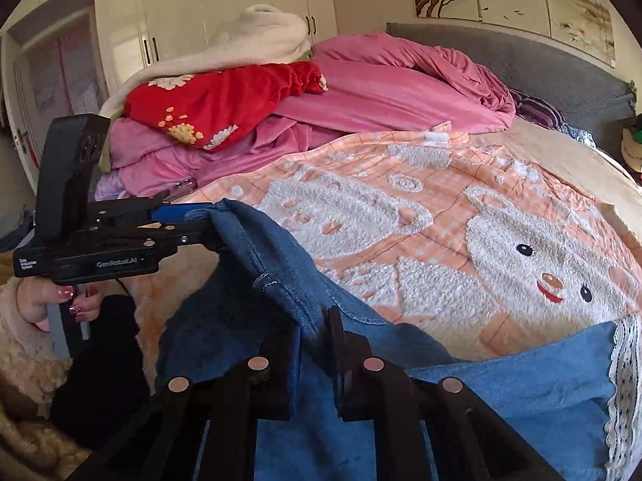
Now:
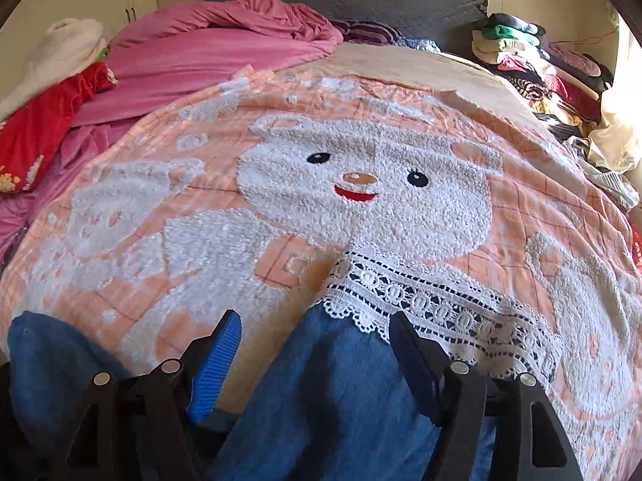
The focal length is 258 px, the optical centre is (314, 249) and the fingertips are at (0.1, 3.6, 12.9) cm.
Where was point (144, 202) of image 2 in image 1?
[368, 227]
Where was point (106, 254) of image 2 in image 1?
[320, 261]
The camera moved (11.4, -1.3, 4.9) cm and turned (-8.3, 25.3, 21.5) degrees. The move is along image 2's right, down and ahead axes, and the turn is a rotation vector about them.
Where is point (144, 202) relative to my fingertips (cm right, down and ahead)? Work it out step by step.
Same point in image 1: (368, 227)
Lens distortion: too large to triangulate
Depth by eye ≈ 25.8 cm
Right of the camera ≈ -20.5 cm
Down from the camera ≈ -5.7 cm
Offset = (right, down, depth) - fingertips = (-20.5, -5.7, 25.8) - (0.1, 3.6, 12.9) = (-20.6, -9.3, 12.9) cm
Would closing now pinch that exact spot? no
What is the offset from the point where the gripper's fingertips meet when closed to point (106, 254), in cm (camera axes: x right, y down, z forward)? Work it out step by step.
Same point in image 1: (320, 261)
Lens distortion: too large to triangulate
Depth by eye ≈ 21.8 cm
Right of the camera ≈ -23.2 cm
Down from the camera ≈ 0.6 cm
Offset = (right, down, depth) - fingertips = (-23.2, 0.6, 21.8) - (0.1, 3.6, 12.9) = (-23.3, -3.0, 8.9) cm
Would closing now pinch that exact spot? no
